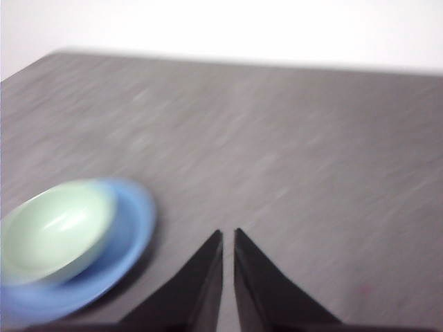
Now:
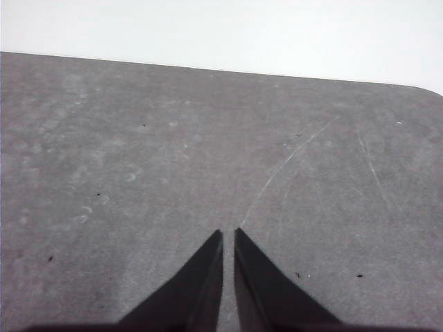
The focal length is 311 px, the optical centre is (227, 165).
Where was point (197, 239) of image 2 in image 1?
[328, 257]
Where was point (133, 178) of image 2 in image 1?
[281, 196]
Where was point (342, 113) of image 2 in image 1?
out of view
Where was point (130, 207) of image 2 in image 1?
[280, 221]
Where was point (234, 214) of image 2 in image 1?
[359, 240]
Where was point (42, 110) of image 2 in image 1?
[215, 126]
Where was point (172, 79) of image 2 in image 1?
[312, 88]
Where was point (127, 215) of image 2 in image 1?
[278, 228]
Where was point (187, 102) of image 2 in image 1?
[325, 117]
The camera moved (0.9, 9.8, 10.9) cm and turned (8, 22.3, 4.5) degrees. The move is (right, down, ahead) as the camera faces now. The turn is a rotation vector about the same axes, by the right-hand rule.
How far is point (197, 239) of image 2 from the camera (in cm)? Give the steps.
Match in image 1: (328, 257)
Lens distortion: small
Corrected for the turn = (328, 257) rotated by (-8, -22.3, -4.5) degrees = (214, 297)
Shift in y = 297 - 239 = 58 px
Pixels from centre = 297 - 165 = 132 px
Depth = (focal length * move down - pixels from centre * move ahead) / shift = (311 * 9.8 - 132 * 10.9) / 58 = (3047.8 - 1438.8) / 58 = 1609 / 58 = 27.7 cm
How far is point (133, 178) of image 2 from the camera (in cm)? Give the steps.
Match in image 1: (281, 196)
Lens distortion: small
Corrected for the turn = (281, 196) rotated by (-8, -22.3, -4.5) degrees = (162, 242)
Shift in y = 242 - 178 = 64 px
Pixels from centre = 242 - 165 = 77 px
Depth = (focal length * move down - pixels from centre * move ahead) / shift = (311 * 9.8 - 77 * 10.9) / 64 = (3047.8 - 839.3) / 64 = 2208.5 / 64 = 34.5 cm
